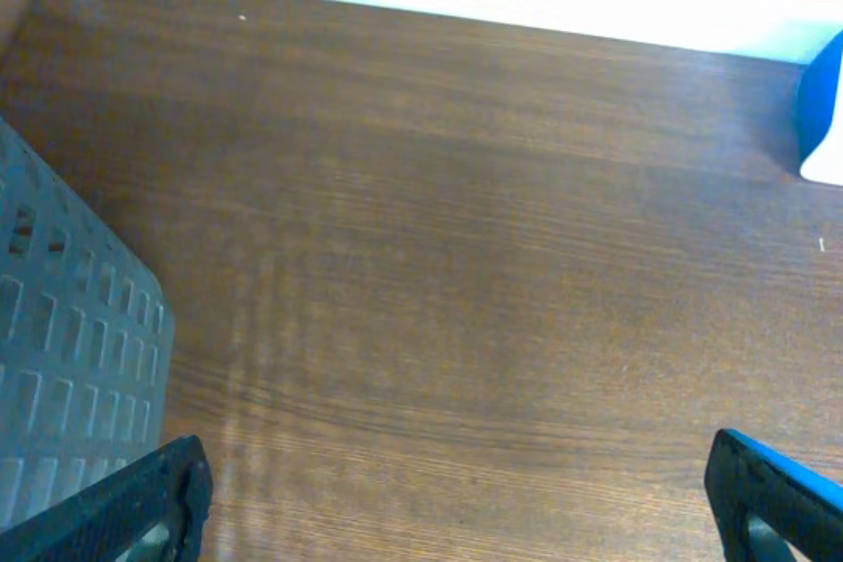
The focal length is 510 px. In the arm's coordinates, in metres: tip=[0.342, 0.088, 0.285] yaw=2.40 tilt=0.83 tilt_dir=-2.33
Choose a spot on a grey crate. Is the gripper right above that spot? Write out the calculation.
Grey crate: pixel (66, 317)
Spot straight below the gripper: (450, 474)
Gap right in the picture ~ -0.204 m
Gap up in the picture ~ 0.073 m
Picture right, in the arm's axes = (cos(yaw), sin(yaw)) = (cos(2.40), sin(2.40)) = (-0.737, 0.675)
Picture up, in the arm's axes = (-sin(yaw), cos(yaw)) = (-0.675, -0.737)
Move = gap right * picture right + gap up * picture up = -0.204 * (-0.737, 0.675) + 0.073 * (-0.675, -0.737) = (0.101, -0.192) m
Goal = tip + move = (0.342, 0.088) + (0.101, -0.192) = (0.443, -0.104) m
Distance to move = sqrt(0.101**2 + (-0.192)**2) = 0.217 m
Lined up (within 0.02 m)? 0.217 >= 0.02, so no
